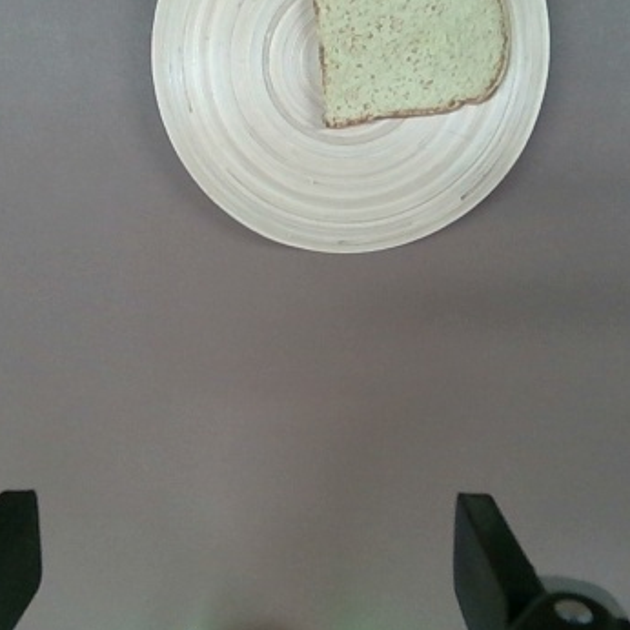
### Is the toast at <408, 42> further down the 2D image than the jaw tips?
no

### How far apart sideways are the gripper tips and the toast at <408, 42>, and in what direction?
3.8 in right

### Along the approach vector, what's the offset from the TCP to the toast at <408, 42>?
about 15.2 in

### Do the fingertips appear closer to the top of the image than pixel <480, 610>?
yes

